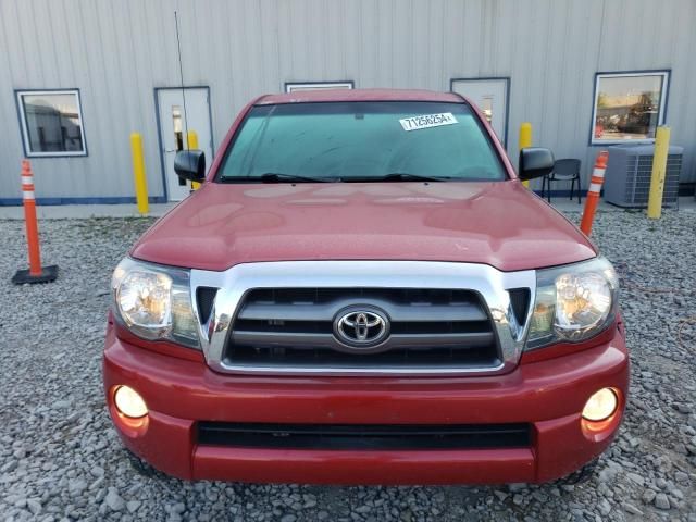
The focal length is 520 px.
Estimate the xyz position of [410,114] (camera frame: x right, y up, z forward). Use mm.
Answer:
(378, 883, 3133)

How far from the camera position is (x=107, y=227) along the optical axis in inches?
326

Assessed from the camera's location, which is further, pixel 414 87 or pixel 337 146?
pixel 414 87

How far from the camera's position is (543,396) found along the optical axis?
5.27 ft

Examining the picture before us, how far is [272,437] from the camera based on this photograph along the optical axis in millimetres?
1697

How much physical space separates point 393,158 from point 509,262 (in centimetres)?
132

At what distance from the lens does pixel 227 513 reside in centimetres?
216

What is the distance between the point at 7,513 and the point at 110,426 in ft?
2.10

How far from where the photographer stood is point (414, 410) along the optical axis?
1.61m

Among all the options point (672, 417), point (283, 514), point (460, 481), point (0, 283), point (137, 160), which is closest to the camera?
point (460, 481)

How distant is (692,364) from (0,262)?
23.6 ft

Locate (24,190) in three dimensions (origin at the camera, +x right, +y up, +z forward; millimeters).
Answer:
(-3256, 706, 5223)

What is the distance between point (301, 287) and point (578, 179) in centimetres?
937

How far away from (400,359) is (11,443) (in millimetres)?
2226

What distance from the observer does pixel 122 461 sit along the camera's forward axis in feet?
8.18

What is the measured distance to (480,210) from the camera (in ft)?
7.01

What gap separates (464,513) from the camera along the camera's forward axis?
214cm

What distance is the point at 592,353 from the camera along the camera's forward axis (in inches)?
68.7

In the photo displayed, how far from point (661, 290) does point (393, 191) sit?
3.70 m

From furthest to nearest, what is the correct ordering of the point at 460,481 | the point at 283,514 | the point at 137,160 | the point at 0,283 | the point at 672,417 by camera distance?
the point at 137,160 → the point at 0,283 → the point at 672,417 → the point at 283,514 → the point at 460,481

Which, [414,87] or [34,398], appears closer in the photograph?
[34,398]

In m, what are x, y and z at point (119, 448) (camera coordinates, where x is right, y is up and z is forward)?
(-1.14, -0.93, 2.59)

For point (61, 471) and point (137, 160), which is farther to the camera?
point (137, 160)
